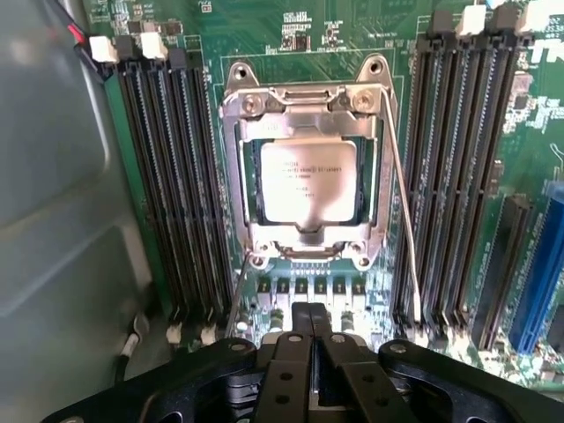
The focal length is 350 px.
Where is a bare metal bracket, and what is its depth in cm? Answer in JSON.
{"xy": [328, 109], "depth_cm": 14.4}
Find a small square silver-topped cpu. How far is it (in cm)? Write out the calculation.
Pixel: (308, 174)
Edges: (262, 184), (356, 181)
Size in the image = √((356 - 262)² + (184 - 181)²) = 94 px
Physical size ≈ 4.3 cm
Depth = focal length × physical size / size in the image = 350 × 4.3 / 94 = 16.0 cm
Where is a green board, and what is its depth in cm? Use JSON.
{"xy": [240, 30], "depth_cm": 14.0}
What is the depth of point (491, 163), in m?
0.150
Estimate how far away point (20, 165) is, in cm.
11.5
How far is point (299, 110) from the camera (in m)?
0.145
